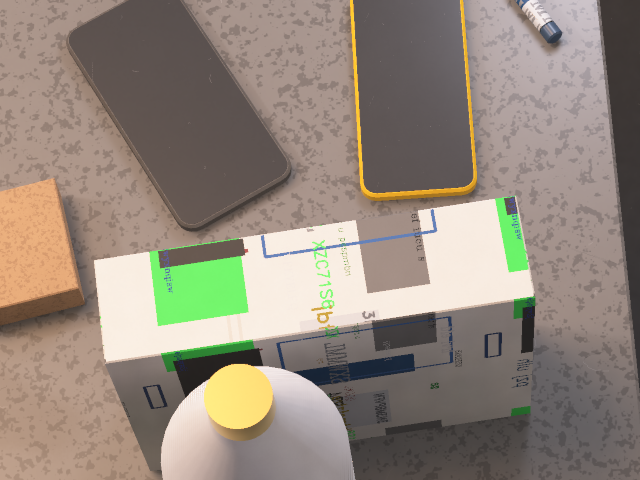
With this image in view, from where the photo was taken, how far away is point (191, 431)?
103.8 centimetres

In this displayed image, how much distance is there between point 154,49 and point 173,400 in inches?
11.22

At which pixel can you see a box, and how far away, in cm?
(333, 319), 115.8 cm

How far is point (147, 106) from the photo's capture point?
1400 mm

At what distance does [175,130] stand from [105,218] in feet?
0.224

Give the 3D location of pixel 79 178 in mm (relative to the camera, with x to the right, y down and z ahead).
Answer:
(-145, -37, 1393)

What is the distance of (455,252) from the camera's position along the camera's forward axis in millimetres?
1169

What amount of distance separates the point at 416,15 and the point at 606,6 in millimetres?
1117

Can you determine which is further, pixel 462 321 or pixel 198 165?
pixel 198 165

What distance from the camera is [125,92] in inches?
55.33

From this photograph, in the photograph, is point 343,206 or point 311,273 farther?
point 343,206

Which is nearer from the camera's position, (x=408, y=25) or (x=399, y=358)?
(x=399, y=358)

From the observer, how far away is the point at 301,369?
120.1 centimetres

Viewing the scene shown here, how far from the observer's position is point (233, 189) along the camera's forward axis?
4.506ft

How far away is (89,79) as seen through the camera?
1411mm

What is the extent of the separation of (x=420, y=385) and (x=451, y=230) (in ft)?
0.366

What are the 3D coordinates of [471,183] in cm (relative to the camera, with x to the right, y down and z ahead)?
(9.0, -3.3, 136.5)

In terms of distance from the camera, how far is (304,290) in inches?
45.89
